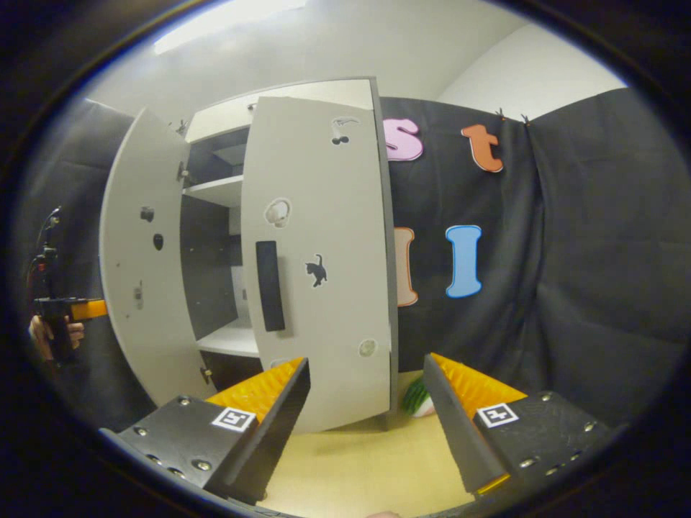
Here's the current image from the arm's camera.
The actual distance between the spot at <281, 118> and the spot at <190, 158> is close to 0.32 m.
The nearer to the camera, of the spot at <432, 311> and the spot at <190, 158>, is the spot at <190, 158>.
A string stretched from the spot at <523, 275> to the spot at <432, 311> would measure 0.47 m.
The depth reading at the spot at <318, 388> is 0.39 m.
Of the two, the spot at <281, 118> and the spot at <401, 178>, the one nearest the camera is the spot at <281, 118>.
